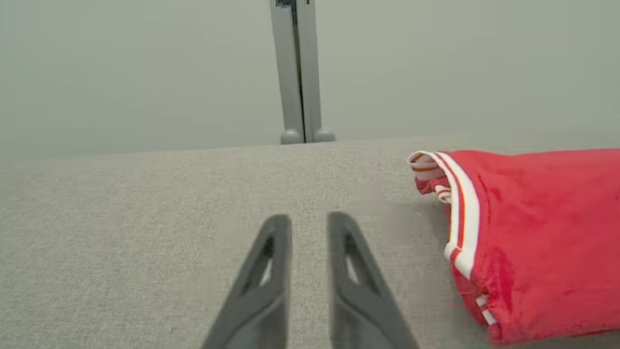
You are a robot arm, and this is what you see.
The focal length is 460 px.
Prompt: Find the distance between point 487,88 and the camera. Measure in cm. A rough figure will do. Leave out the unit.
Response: 84

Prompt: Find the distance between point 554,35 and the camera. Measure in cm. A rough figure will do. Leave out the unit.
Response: 79

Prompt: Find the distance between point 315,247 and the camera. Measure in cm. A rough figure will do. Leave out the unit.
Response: 35

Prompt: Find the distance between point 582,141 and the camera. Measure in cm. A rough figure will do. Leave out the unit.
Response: 51

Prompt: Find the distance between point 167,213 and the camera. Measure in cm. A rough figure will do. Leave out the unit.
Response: 41

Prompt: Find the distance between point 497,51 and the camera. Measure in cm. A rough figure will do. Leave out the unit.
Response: 81

